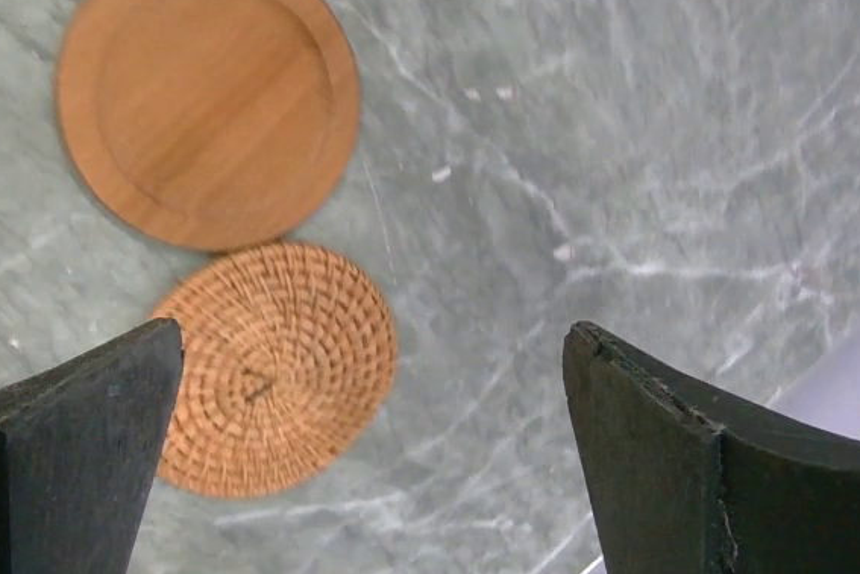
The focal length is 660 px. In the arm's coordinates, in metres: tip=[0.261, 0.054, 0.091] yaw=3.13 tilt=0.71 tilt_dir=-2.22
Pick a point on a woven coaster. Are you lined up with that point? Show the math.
Woven coaster: pixel (282, 315)
Where the gripper would land if lowered straight down: (267, 241)
Offset right in the picture ≈ 0.004 m
Offset up in the picture ≈ -0.027 m
Picture right, in the arm's axes = (cos(yaw), sin(yaw)) = (cos(3.13), sin(3.13)) = (-1.000, 0.012)
Picture up, in the arm's axes = (-sin(yaw), cos(yaw)) = (-0.012, -1.000)
Move = offset right · picture right + offset up · picture up = 0.004 · (-1.000, 0.012) + (-0.027) · (-0.012, -1.000) = (-0.004, 0.027) m
Goal = tip + move = (0.261, 0.054) + (-0.004, 0.027) = (0.257, 0.081) m
Distance to move = √((-0.004)² + 0.027²) = 0.027 m
Lined up (within 0.02 m)? 0.027 ≥ 0.02, so no
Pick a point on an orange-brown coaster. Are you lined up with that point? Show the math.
Orange-brown coaster: pixel (207, 69)
Where the gripper would land if lowered straight down: (267, 241)
Offset right in the picture ≈ -0.015 m
Offset up in the picture ≈ 0.056 m
Picture right, in the arm's axes = (cos(yaw), sin(yaw)) = (cos(3.13), sin(3.13)) = (-1.000, 0.012)
Picture up, in the arm's axes = (-sin(yaw), cos(yaw)) = (-0.012, -1.000)
Move = offset right · picture right + offset up · picture up = -0.015 · (-1.000, 0.012) + 0.056 · (-0.012, -1.000) = (0.014, -0.056) m
Goal = tip + move = (0.261, 0.054) + (0.014, -0.056) = (0.275, -0.002) m
Distance to move = √(0.014² + (-0.056)²) = 0.058 m
Lined up (within 0.02 m)? 0.058 ≥ 0.02, so no
